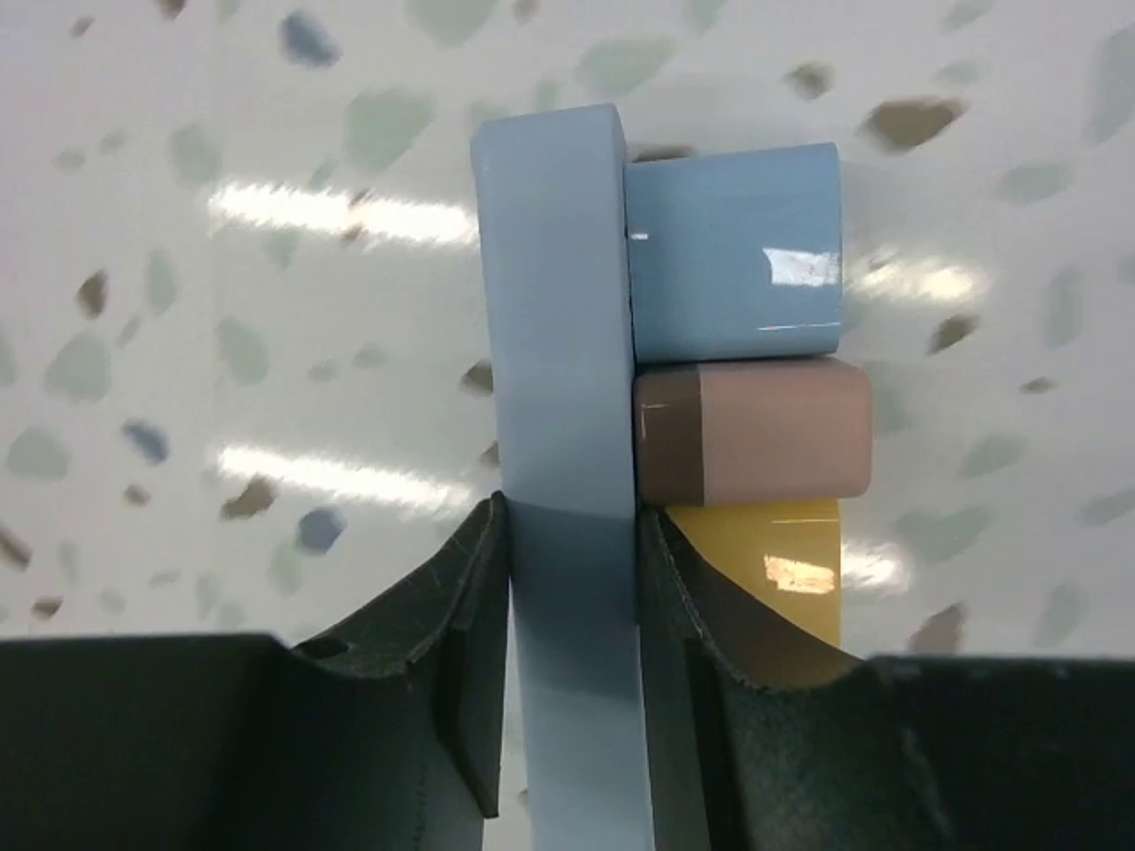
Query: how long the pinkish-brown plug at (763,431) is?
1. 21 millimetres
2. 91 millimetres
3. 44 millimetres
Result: 3. 44 millimetres
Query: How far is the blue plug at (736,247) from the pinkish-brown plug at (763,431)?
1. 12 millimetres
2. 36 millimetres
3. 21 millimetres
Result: 2. 36 millimetres
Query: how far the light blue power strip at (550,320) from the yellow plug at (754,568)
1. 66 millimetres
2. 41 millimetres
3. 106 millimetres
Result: 1. 66 millimetres
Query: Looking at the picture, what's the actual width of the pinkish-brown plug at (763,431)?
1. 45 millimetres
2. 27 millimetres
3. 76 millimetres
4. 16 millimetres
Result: 2. 27 millimetres
